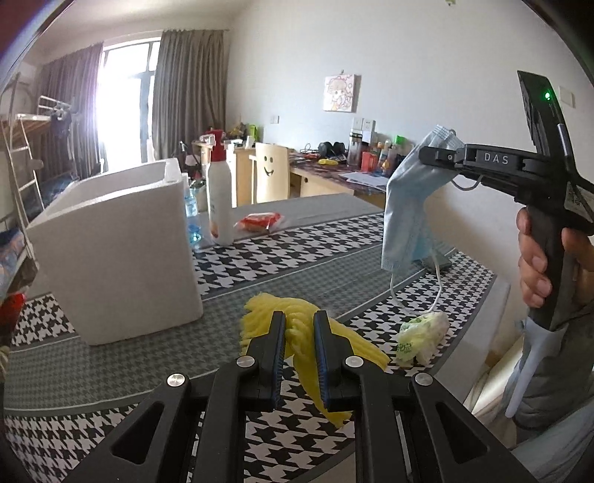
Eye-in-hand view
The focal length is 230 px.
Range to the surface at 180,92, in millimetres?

about 2412 millimetres

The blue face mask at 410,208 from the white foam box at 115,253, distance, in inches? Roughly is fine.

about 11 inches

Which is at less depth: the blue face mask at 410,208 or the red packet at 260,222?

the blue face mask

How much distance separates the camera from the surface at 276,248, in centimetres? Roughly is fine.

about 40 centimetres

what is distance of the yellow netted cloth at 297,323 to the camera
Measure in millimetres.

about 117 millimetres

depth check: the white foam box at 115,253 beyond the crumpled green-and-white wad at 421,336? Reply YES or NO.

NO

